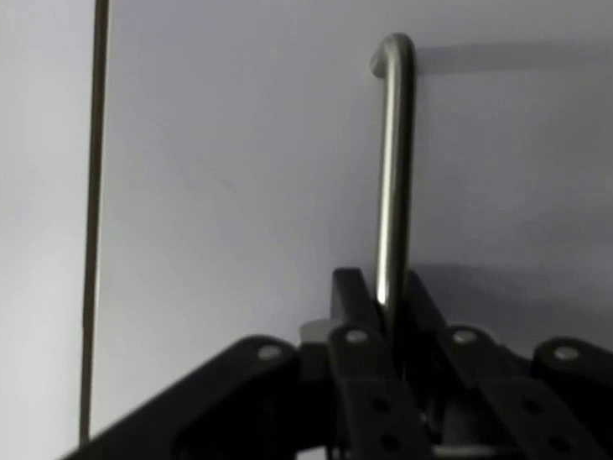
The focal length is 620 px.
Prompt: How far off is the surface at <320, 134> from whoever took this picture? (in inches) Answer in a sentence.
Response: By my estimate, the surface at <320, 134> is 6.9 inches from the camera.

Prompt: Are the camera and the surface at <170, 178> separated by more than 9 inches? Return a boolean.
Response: false

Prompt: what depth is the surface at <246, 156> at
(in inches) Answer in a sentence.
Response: Seen from the camera, the surface at <246, 156> lies at a depth of 6.8 inches.

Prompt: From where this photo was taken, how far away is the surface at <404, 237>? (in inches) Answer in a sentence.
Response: By my estimate, the surface at <404, 237> is 6.1 inches from the camera.

